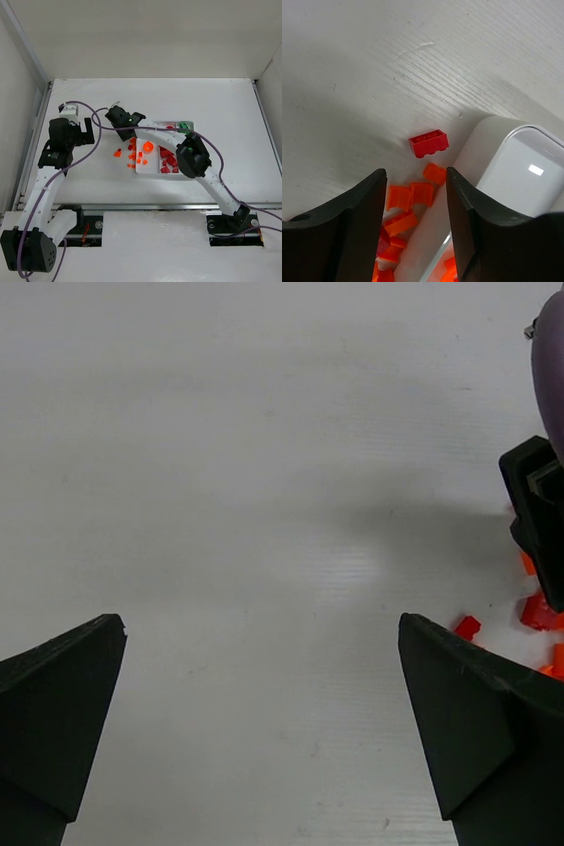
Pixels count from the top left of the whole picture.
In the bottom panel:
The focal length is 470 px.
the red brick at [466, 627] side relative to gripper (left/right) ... Right.
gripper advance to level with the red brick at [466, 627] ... 9 cm.
